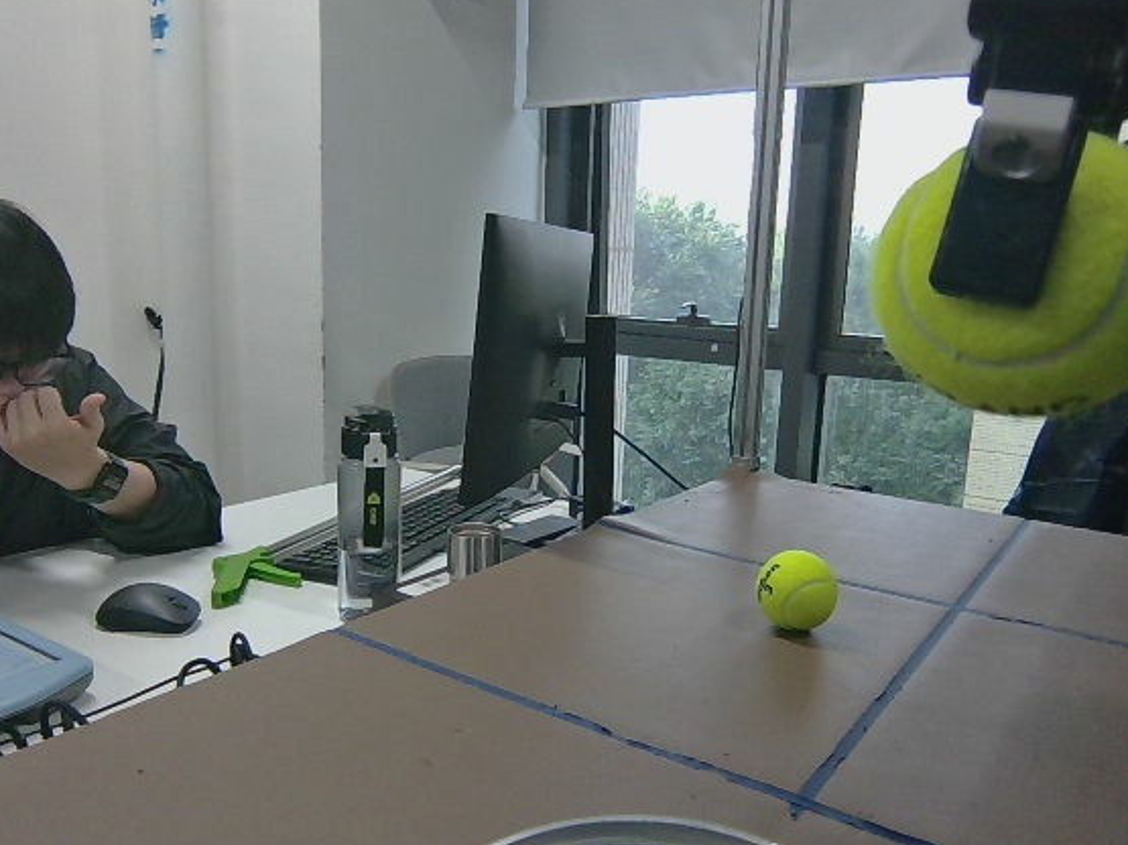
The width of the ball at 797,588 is 7 cm.
